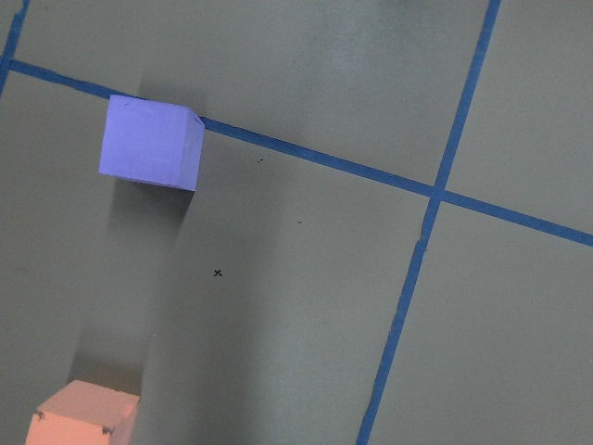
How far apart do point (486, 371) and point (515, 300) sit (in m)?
0.068

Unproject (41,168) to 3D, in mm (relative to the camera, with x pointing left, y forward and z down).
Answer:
(226, 377, -47)

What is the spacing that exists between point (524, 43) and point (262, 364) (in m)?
0.371

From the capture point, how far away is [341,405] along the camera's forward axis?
38.0cm

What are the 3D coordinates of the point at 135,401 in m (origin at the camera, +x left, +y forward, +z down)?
(0.140, 0.369, 0.156)

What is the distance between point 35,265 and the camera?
377 mm

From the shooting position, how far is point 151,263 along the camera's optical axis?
1.240 ft

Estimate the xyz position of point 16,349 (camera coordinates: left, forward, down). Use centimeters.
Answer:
(24.8, 37.6, 11.4)

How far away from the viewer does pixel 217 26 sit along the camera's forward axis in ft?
1.244

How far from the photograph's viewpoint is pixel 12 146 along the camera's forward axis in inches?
14.83

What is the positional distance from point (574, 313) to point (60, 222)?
1.525ft

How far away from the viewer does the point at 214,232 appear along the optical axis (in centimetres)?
37.9

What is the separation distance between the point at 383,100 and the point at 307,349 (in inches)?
9.12

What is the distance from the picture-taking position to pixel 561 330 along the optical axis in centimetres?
38.3

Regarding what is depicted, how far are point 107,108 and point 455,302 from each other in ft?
1.159

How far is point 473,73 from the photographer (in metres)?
0.382

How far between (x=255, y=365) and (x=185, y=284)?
9.5 cm

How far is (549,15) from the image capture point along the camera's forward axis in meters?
0.384
